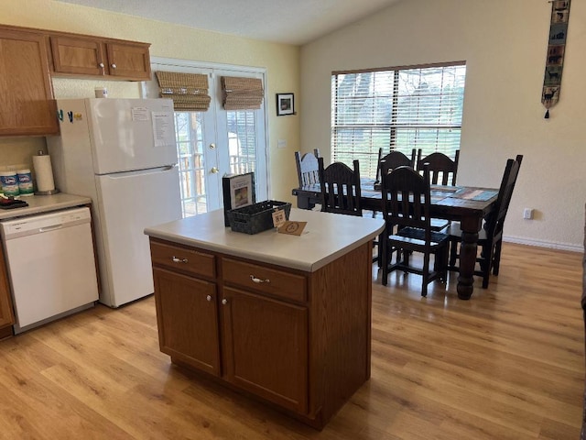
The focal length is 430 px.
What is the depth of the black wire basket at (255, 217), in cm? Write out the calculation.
Edges: (228, 225), (291, 206)
Real size: about 33.4 cm
Size in pixels = sqrt((291 - 228)^2 + (225 - 206)^2) = 66 px
Distance from the camera = focal length * real size / size in pixels = 430 * 33.4 / 66 = 217.6 cm
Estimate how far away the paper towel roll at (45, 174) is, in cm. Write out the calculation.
Edges: (41, 154), (46, 194)
Real size: about 31.0 cm
Size in pixels = sqrt((46 - 41)^2 + (194 - 154)^2) = 40 px
Distance from the camera = focal length * real size / size in pixels = 430 * 31.0 / 40 = 333.2 cm
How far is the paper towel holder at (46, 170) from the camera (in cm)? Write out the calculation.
Edges: (40, 150), (49, 195)
Real size: about 35.3 cm
Size in pixels = sqrt((49 - 40)^2 + (195 - 150)^2) = 46 px
Distance from the camera = focal length * real size / size in pixels = 430 * 35.3 / 46 = 330.0 cm
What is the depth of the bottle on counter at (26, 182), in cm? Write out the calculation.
Edges: (23, 168), (27, 195)
Real size: about 20.8 cm
Size in pixels = sqrt((27 - 23)^2 + (195 - 168)^2) = 27 px
Distance from the camera = focal length * real size / size in pixels = 430 * 20.8 / 27 = 331.3 cm
